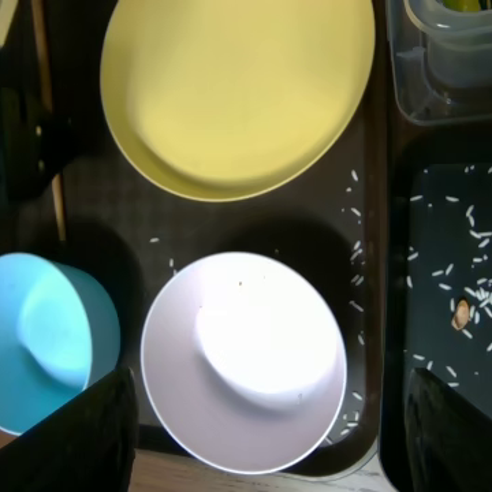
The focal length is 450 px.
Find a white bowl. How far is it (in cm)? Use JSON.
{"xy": [241, 349], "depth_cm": 28.4}
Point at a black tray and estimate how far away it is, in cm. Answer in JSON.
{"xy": [295, 224], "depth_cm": 27.8}
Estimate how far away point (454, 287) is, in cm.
24.8
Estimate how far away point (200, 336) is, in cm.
29.1
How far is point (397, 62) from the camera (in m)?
0.257
